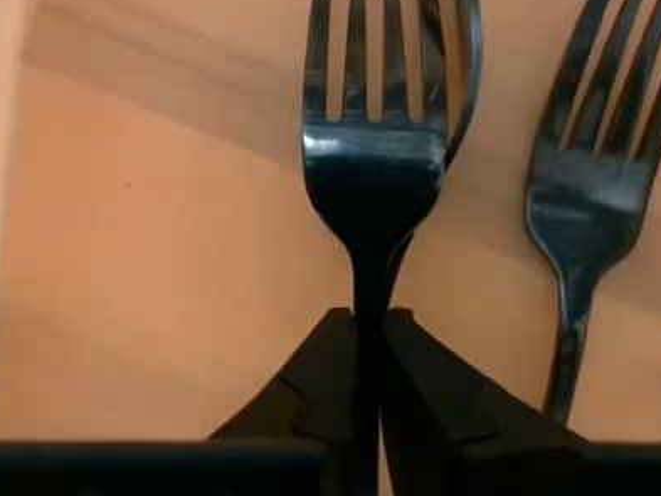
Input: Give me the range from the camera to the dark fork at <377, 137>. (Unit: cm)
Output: 9.7
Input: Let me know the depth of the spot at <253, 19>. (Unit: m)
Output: 0.118
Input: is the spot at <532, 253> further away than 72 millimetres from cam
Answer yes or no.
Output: Yes.
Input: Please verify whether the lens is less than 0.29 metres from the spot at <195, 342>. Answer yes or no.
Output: Yes.
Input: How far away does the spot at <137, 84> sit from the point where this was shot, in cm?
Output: 12.1
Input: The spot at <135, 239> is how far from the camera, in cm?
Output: 12.5
